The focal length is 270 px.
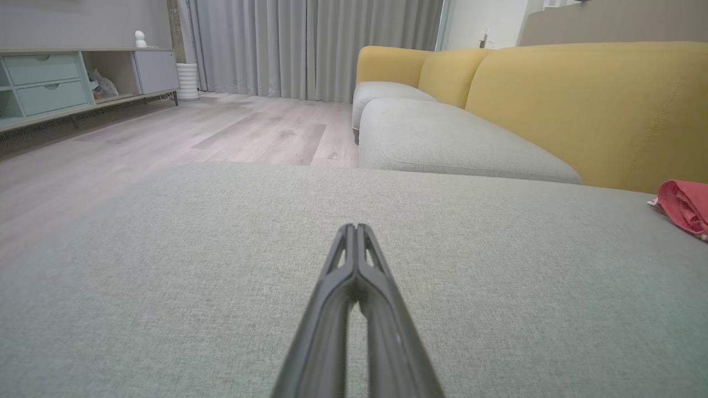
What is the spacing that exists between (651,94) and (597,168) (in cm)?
19.8

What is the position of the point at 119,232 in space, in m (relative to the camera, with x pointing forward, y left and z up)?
(0.268, 0.240, -0.023)

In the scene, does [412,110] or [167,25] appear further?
[167,25]

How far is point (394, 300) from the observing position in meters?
0.070

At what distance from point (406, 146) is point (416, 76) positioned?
7.283ft

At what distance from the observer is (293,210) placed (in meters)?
0.312

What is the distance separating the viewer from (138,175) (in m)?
1.206

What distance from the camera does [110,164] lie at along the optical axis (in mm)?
1291

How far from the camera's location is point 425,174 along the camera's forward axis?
0.477m

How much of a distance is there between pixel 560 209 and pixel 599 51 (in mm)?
737

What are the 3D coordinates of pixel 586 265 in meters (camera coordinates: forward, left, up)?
(0.259, -0.230, -0.055)

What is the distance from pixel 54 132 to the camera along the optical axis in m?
1.599

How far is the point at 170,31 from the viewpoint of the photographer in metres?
2.610

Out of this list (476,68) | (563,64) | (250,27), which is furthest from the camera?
(250,27)

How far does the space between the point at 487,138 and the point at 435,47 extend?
305.6cm

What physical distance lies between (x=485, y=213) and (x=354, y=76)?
3.496 meters

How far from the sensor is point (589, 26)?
3.579 ft

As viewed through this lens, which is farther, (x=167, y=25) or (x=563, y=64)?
(x=167, y=25)

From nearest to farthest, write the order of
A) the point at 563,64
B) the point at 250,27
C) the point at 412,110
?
the point at 563,64, the point at 412,110, the point at 250,27

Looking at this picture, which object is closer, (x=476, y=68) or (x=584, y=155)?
(x=584, y=155)

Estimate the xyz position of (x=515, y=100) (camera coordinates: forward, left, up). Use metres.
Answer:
(1.081, -0.660, 0.447)

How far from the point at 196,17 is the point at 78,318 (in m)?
4.086

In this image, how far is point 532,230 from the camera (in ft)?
1.004
